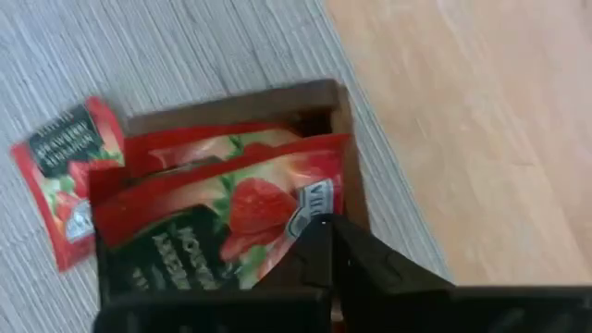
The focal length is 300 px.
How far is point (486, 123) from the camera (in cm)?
15.1
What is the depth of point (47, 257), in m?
0.170
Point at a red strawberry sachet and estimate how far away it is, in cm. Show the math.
Pixel: (216, 217)
Edges: (104, 240), (341, 203)
Apparent span = √((341 - 104)² + (240 - 203)²) = 240 px
Real span ≈ 7.7 cm
Distance from the camera = focal length · real span / apparent span = 300 · 7.7 / 240 = 9.6 cm
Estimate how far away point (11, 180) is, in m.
0.167
